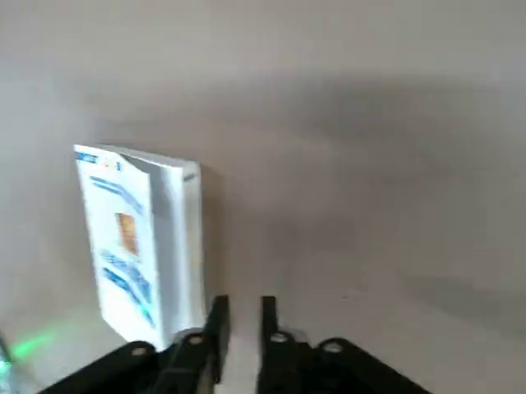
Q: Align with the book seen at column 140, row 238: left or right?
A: Easy: left.
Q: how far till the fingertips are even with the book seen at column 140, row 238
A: Estimated 14.5cm.
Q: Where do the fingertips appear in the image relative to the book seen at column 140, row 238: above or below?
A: In the image, the fingertips are below the book seen at column 140, row 238.
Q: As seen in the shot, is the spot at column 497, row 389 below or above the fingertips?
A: The spot at column 497, row 389 appears below the fingertips in the shot.
